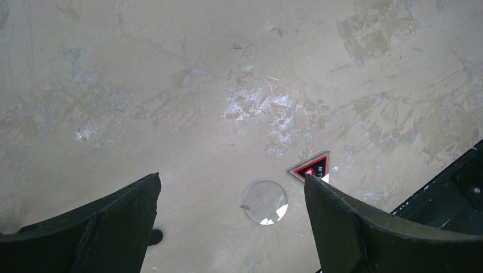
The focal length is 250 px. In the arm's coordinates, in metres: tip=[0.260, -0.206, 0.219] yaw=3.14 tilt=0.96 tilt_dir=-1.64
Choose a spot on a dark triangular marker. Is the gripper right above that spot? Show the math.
Dark triangular marker: pixel (312, 167)
Spot straight below the gripper: (223, 171)
Error right in the picture ≈ 0.132 m
Error up in the picture ≈ 0.007 m
Picture right, in the arm's axes = (cos(yaw), sin(yaw)) = (cos(3.14), sin(3.14)) = (-1.000, 0.002)
Picture up, in the arm's axes = (-sin(yaw), cos(yaw)) = (-0.002, -1.000)
Move = error right · picture right + error up · picture up = 0.132 · (-1.000, 0.002) + 0.007 · (-0.002, -1.000) = (-0.132, -0.007) m
Goal = tip + move = (0.260, -0.206) + (-0.132, -0.007) = (0.128, -0.213) m
Length of the move = √((-0.132)² + (-0.007)²) = 0.132 m
Lined up (within 0.02 m)? 0.132 ≥ 0.02, so no
